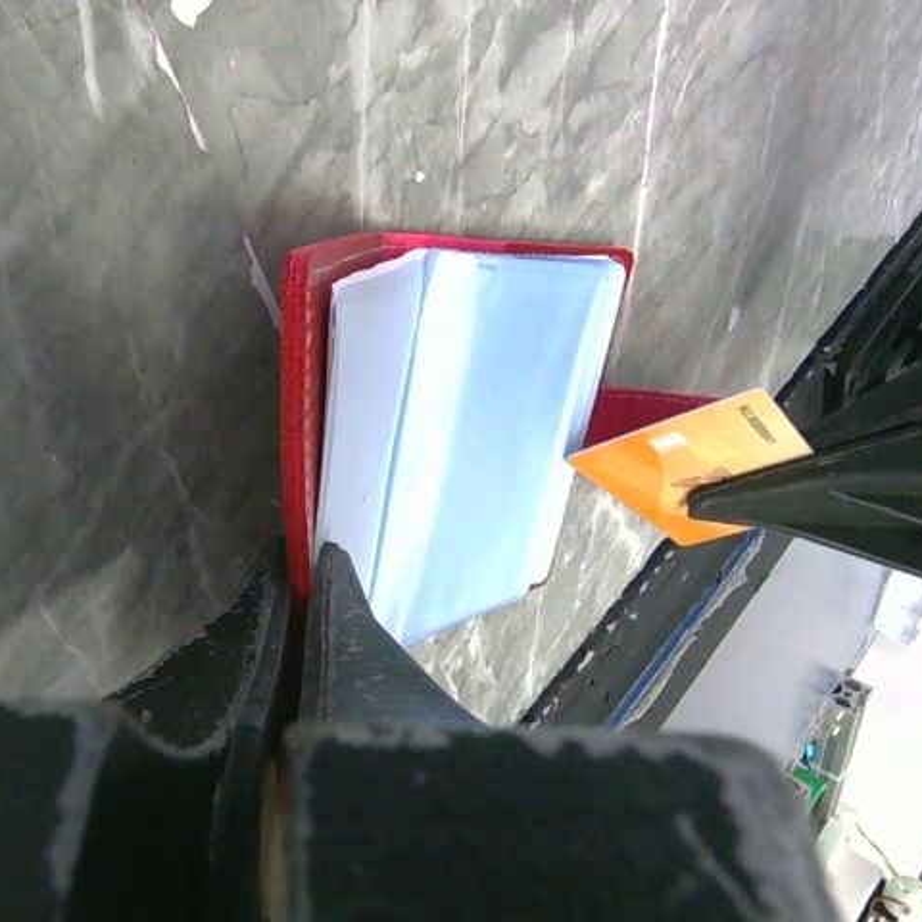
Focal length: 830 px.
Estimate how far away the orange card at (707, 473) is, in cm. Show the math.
True span ≈ 5.2 cm
Edges: (624, 504), (803, 439)
Apparent span = √((803 − 624)² + (504 − 439)²) = 190 px
Depth = focal length × true span ÷ apparent span = 830 × 5.2 ÷ 190 = 22.7 cm
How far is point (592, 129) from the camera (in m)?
0.20
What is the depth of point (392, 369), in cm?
17.2
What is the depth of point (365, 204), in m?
0.16
